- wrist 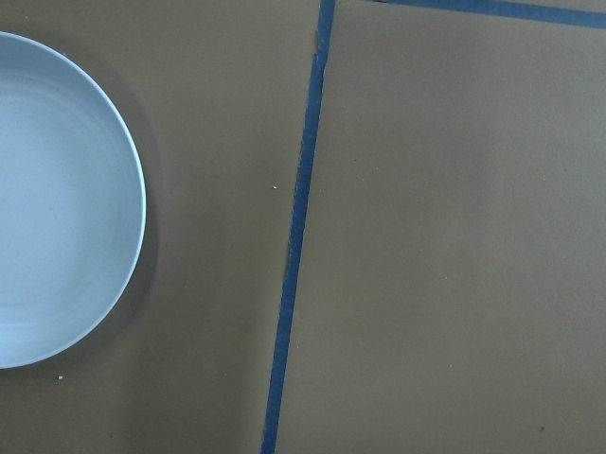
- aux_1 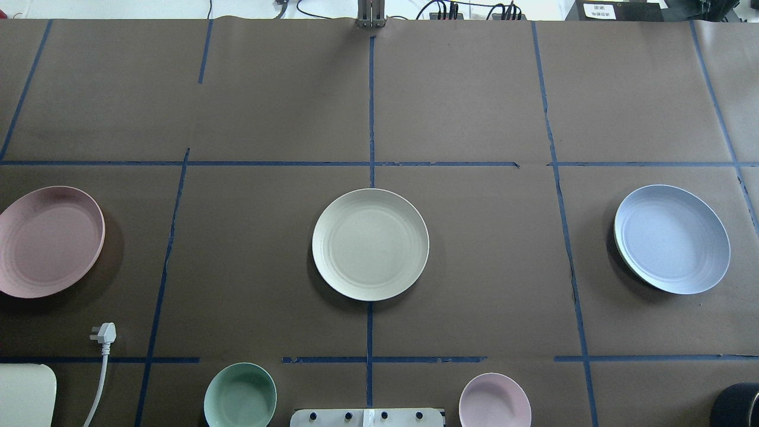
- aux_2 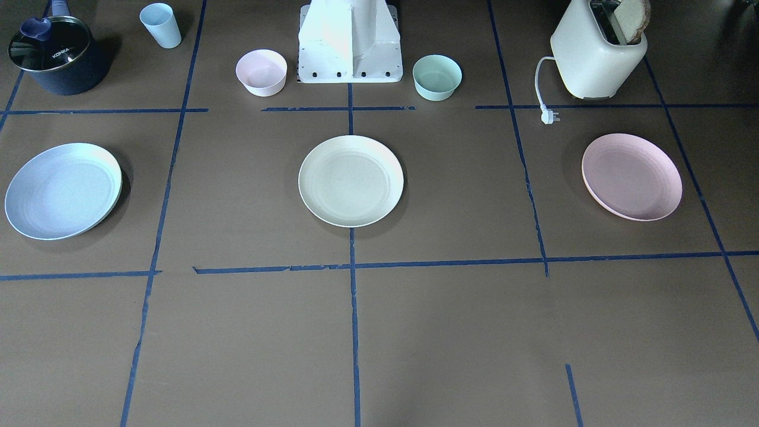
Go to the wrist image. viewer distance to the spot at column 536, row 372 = 12.3 inches.
